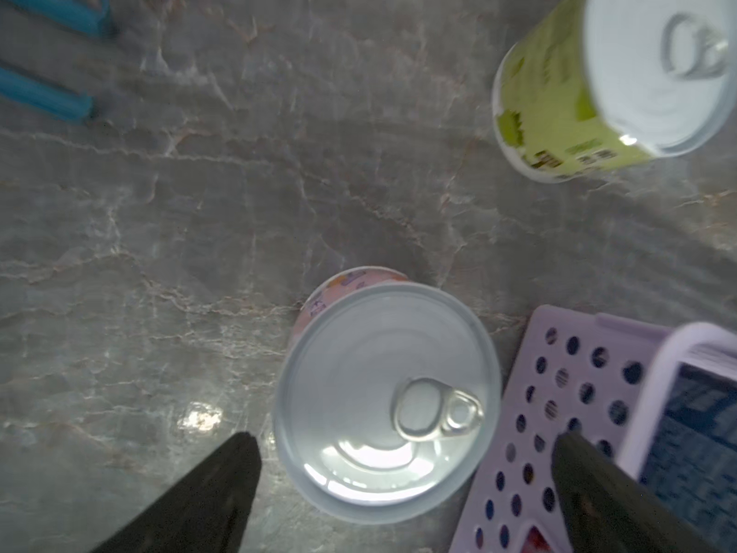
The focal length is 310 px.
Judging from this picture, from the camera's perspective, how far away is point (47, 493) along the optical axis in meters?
0.149

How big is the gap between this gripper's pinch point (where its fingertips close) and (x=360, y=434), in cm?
1.4

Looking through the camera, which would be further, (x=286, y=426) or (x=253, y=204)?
(x=253, y=204)

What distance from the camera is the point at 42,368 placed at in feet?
0.472

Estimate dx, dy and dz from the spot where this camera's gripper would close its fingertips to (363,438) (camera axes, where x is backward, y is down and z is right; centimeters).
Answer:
(-0.8, 0.0, -1.1)

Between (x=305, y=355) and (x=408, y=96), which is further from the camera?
(x=408, y=96)

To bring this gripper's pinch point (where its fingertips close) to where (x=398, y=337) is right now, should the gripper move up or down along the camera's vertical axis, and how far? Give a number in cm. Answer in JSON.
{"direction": "up", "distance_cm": 3.1}

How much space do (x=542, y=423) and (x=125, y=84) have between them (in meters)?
0.226

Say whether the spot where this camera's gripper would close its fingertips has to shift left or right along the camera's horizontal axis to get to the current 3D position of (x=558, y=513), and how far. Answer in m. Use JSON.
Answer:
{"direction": "right", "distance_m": 0.065}

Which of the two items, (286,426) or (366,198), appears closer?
(286,426)

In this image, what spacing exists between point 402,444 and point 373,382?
24 mm

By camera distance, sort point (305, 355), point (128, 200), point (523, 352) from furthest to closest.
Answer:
point (523, 352)
point (128, 200)
point (305, 355)

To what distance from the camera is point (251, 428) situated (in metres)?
0.159

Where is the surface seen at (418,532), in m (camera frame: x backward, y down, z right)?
(-0.179, 0.139, 0.030)

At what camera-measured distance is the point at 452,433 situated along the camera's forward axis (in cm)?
10.7

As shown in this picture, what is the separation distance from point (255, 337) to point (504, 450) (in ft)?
0.449

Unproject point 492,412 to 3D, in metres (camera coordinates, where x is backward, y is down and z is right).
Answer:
(-0.108, 0.046, 0.045)

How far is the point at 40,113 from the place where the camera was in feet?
0.437

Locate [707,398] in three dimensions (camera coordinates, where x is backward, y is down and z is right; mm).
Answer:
(-93, 39, 114)

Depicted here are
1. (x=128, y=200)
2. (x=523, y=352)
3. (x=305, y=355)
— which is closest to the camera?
(x=305, y=355)

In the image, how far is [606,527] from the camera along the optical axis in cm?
6.7

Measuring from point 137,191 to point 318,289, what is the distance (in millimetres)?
83

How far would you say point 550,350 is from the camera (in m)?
0.149

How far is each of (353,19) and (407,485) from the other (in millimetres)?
184

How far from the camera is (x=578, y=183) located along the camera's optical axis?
0.554 ft

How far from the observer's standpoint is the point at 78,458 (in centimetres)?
15.0
